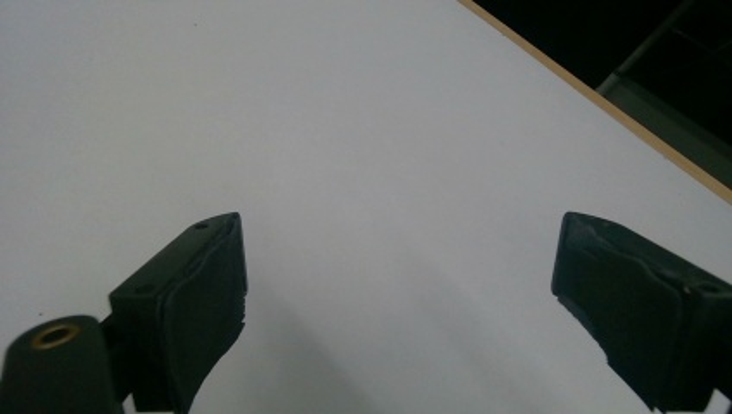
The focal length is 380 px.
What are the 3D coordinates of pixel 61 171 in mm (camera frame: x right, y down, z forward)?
(-117, -14, 144)

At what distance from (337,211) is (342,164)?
0.104 ft

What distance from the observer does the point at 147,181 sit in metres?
0.153

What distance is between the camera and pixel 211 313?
7.1 centimetres

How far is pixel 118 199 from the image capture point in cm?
14.4

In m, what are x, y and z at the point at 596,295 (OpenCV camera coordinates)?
(0.051, 0.019, 0.082)

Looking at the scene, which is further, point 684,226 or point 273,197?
point 684,226

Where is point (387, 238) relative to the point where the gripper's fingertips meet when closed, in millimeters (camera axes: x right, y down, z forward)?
(2, 6, 64)

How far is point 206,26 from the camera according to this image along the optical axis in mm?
233

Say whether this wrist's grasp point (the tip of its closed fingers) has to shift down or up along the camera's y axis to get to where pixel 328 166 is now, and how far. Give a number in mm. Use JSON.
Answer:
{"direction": "up", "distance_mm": 30}

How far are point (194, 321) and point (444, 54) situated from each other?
0.315m

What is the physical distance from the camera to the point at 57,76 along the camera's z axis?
0.562ft

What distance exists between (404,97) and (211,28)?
0.131 m

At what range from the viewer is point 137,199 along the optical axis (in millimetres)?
147

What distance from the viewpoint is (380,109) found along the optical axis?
24.0 centimetres

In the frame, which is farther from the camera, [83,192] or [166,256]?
[83,192]

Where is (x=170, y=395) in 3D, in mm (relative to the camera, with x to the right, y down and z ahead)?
(-31, 30, 60)

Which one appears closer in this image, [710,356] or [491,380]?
[710,356]

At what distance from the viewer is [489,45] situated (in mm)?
370

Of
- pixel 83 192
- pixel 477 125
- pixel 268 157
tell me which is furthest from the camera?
pixel 477 125

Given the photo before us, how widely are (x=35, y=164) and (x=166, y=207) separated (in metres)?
0.050

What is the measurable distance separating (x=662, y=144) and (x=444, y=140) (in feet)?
1.082

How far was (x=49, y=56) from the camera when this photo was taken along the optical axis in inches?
6.98

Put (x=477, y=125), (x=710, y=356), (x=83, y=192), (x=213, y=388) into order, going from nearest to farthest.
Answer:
(x=710, y=356) < (x=213, y=388) < (x=83, y=192) < (x=477, y=125)

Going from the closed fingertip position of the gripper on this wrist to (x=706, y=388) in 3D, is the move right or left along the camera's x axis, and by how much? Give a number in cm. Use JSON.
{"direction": "right", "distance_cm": 5.0}

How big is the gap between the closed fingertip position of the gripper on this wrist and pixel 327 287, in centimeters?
5.1

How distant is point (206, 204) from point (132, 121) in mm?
57
